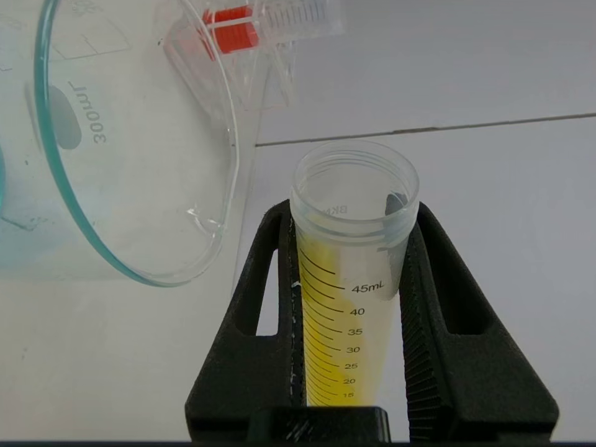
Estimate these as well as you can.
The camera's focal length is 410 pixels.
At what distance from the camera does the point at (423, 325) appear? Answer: 0.076 m
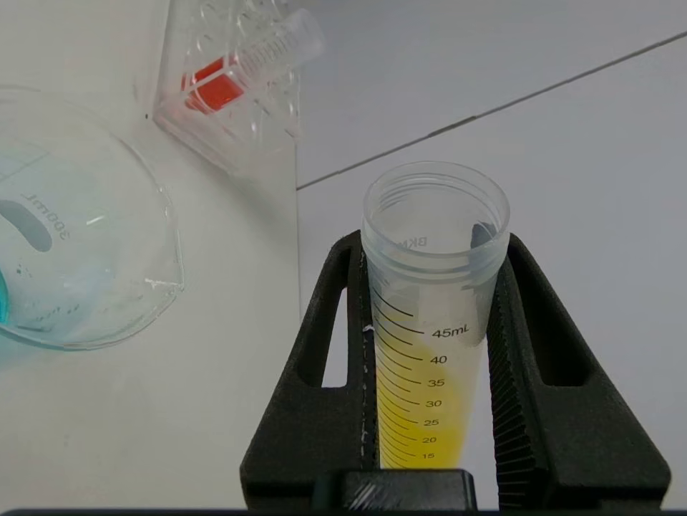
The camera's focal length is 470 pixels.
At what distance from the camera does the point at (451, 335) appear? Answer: 0.111 m
